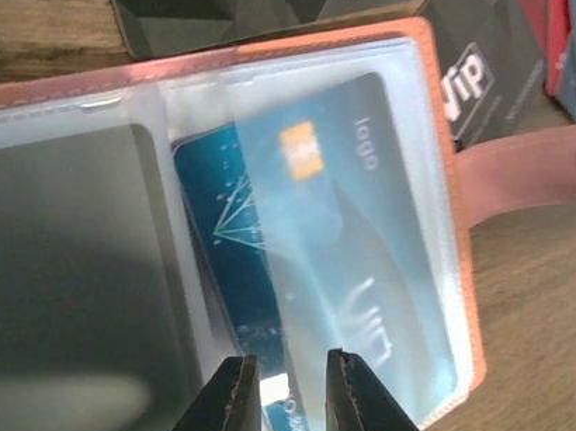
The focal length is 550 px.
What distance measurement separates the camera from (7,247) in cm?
7.9

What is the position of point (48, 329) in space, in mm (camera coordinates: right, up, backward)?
(-36, -17, -83)

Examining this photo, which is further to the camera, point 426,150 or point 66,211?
point 426,150

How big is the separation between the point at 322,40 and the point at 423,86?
0.095 ft

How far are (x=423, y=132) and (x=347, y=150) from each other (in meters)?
0.025

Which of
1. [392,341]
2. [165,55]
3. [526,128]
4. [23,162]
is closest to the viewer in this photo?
[23,162]

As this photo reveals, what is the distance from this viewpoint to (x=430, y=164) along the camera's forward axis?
0.135m

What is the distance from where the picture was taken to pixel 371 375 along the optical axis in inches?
3.26

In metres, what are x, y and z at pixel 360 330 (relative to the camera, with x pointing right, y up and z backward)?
(0.016, -0.026, -0.125)

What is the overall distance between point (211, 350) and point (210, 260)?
0.016 meters

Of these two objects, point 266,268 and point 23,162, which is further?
point 266,268

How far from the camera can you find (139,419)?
9.2cm

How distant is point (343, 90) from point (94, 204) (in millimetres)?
58

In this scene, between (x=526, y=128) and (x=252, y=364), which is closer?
(x=252, y=364)

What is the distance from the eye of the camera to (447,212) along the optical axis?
0.461 ft

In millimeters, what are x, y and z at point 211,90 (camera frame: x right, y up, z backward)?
(-14, 23, -99)

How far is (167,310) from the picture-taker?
9.4cm

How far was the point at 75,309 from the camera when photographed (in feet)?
0.279

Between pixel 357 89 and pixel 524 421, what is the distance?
137mm

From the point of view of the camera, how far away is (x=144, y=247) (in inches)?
3.57

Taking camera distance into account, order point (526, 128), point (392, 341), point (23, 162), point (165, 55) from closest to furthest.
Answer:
1. point (23, 162)
2. point (165, 55)
3. point (392, 341)
4. point (526, 128)

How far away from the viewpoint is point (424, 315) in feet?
0.450
